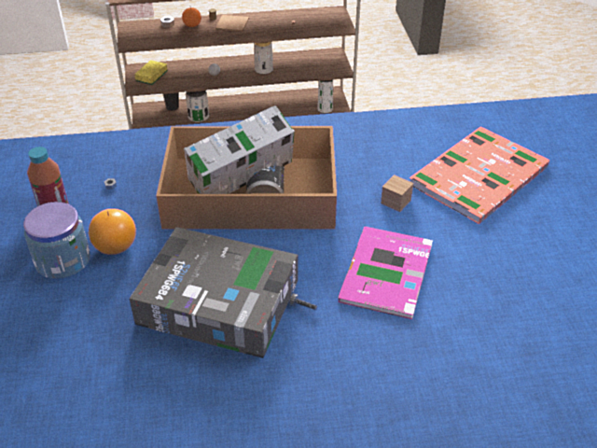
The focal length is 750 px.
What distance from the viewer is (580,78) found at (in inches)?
135.16

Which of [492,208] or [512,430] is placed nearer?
[512,430]

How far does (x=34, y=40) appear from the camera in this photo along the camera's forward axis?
11.720 ft

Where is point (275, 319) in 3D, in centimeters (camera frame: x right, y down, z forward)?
(-3.4, 14.2, 111.4)

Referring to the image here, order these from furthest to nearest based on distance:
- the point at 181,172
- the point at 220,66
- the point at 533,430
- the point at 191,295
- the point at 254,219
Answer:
the point at 220,66 > the point at 181,172 > the point at 254,219 > the point at 191,295 > the point at 533,430

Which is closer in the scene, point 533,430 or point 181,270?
point 533,430

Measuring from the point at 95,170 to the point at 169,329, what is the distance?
0.44m

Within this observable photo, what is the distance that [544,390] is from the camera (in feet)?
3.44

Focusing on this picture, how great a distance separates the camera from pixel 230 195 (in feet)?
4.09

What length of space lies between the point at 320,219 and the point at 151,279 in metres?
0.31

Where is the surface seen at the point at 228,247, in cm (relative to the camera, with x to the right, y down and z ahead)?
(-11.0, 3.7, 117.7)

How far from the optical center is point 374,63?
3.53m

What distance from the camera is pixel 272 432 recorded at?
3.285 feet

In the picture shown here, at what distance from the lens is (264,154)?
1270mm

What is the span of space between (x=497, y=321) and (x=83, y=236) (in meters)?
0.66

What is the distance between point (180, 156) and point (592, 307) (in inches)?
30.61

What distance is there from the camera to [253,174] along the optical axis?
1.30 m
